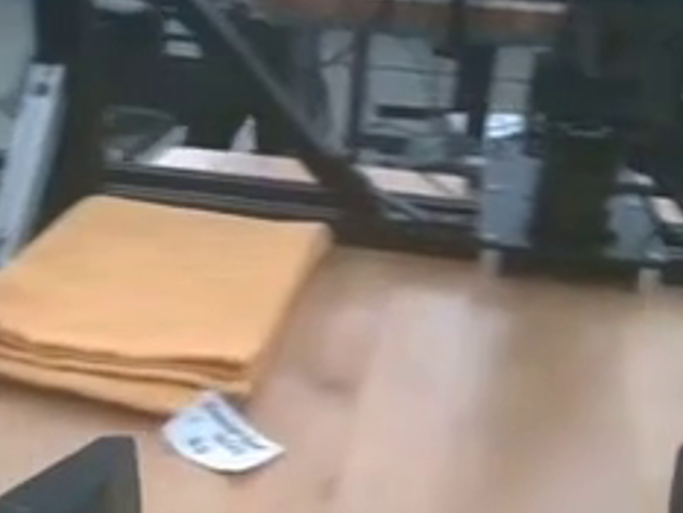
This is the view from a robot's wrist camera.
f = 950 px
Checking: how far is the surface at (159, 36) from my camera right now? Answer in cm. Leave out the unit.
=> 65.5
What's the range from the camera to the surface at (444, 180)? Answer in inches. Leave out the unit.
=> 30.8
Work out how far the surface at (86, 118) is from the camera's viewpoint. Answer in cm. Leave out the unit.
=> 68.1
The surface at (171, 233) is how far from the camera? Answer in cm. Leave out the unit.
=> 63.6
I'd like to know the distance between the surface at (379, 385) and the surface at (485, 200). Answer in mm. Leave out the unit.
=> 242
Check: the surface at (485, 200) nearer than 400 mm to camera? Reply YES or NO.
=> NO
